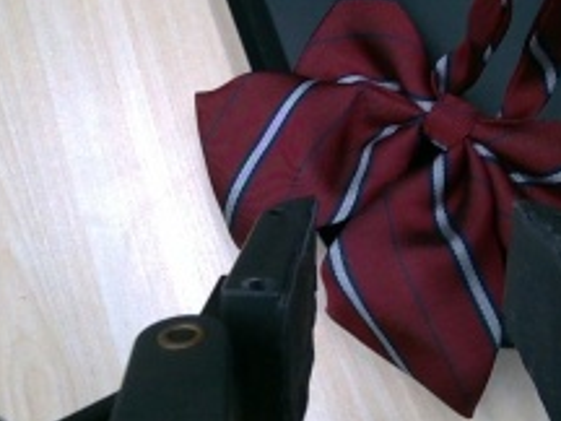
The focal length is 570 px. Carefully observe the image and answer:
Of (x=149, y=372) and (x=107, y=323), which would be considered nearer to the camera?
(x=149, y=372)

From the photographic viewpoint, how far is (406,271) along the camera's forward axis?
176 mm

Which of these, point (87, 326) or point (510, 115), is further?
point (87, 326)

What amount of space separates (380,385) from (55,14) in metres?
0.219

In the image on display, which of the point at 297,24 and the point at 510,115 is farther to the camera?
the point at 297,24

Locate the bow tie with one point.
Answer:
(419, 149)

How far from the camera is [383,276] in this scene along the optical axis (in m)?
0.178

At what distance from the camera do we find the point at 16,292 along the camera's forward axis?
0.814 ft

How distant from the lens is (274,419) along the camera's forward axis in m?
0.076

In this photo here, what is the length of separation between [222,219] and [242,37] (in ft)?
0.253

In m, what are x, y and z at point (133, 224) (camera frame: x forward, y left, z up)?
(0.242, 0.059, -0.006)

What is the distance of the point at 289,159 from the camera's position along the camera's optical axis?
197mm

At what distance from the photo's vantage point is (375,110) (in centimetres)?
19.5

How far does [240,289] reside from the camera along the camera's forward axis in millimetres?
73

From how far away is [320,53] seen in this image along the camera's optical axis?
211 mm

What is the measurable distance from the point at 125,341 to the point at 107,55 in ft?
0.410

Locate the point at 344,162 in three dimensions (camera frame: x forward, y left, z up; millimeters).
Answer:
(197, -23, 17)
